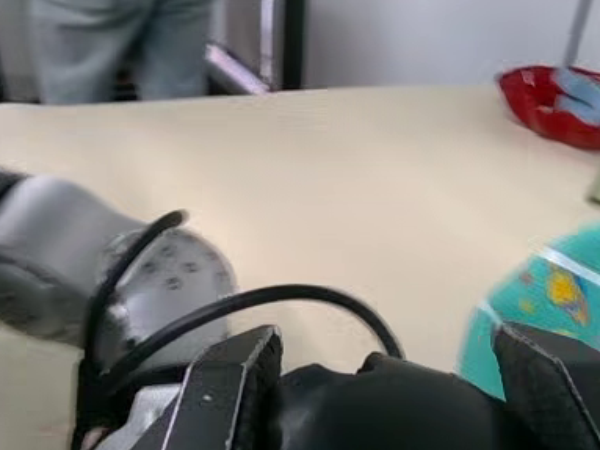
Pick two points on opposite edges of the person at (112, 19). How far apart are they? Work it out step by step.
True span ~ 32.9 cm
Endpoints: (28, 19), (210, 19)
Span in pixels = 210 - 28 = 182 px
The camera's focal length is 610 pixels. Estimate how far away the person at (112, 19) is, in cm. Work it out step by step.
Distance from the camera = focal length * true span / span in pixels = 610 * 32.9 / 182 = 110.3 cm
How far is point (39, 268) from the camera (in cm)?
24.1
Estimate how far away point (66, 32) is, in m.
1.086
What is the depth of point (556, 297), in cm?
24.9
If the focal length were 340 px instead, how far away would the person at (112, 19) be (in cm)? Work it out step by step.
Distance from the camera = focal length * true span / span in pixels = 340 * 32.9 / 182 = 61.5 cm
